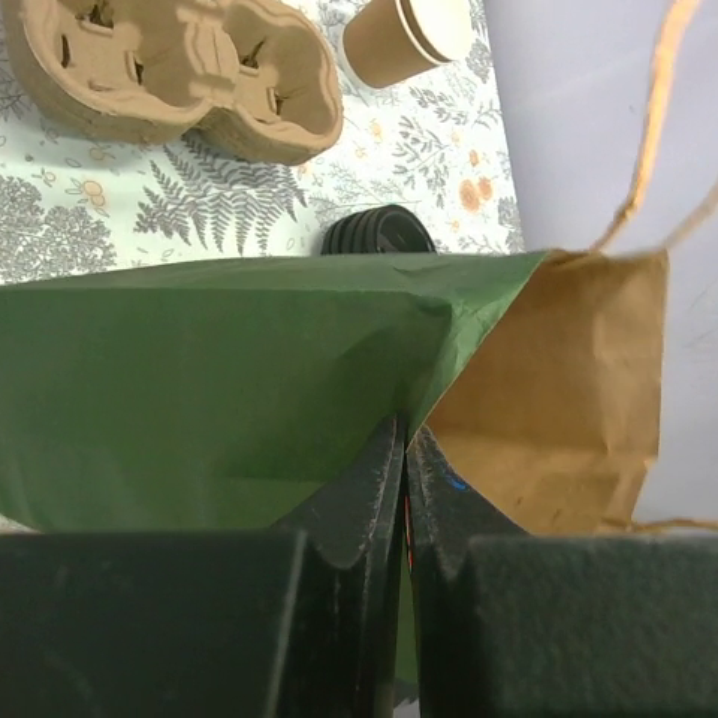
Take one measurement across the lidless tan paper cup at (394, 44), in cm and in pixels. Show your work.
Real size ≈ 12.0 cm
Opposite edges: (341, 44), (470, 44)
Size in pixels = 470 - 341 = 129 px
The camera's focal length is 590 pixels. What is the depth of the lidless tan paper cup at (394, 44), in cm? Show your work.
Distance = focal length * real size / size in pixels = 590 * 12.0 / 129 = 54.9 cm
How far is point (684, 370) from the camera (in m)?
0.716
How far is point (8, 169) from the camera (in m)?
0.339
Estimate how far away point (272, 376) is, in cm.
16.3
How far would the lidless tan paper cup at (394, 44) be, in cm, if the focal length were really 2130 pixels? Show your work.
Distance = focal length * real size / size in pixels = 2130 * 12.0 / 129 = 198.1 cm
